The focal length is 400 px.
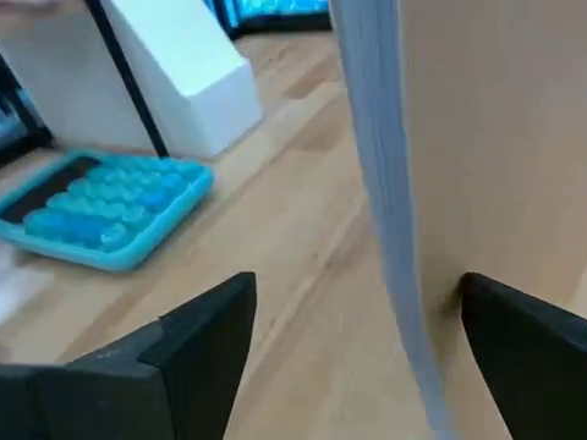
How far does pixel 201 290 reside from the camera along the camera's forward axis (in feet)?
0.80

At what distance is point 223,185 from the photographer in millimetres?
339

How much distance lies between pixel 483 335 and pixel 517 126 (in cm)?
5.9

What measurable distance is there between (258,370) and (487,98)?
15.6 centimetres

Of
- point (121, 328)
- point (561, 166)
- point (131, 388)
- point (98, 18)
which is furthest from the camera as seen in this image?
point (98, 18)

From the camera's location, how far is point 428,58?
73mm

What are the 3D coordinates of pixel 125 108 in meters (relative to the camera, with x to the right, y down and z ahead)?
(-0.158, -0.106, 0.380)

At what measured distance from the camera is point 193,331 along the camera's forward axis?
0.242 ft

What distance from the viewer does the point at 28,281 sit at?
282mm

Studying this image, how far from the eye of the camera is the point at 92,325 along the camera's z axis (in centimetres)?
23.7

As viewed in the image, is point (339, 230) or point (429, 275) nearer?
point (429, 275)

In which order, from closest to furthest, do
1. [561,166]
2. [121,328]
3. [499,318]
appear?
[499,318] < [561,166] < [121,328]

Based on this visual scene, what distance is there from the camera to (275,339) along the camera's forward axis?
204 mm

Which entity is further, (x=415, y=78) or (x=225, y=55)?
(x=225, y=55)

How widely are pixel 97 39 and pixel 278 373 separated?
307 millimetres

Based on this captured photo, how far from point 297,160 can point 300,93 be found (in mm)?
162

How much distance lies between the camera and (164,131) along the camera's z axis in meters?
0.38

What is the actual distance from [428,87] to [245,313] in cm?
6.6

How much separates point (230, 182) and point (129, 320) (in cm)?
14.6

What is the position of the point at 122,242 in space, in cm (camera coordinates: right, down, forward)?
(-11.0, 1.5, 25.9)

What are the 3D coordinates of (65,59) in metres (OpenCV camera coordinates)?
(-0.210, -0.148, 0.373)

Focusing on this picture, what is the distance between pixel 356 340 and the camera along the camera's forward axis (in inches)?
7.65

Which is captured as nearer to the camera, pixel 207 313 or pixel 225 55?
pixel 207 313
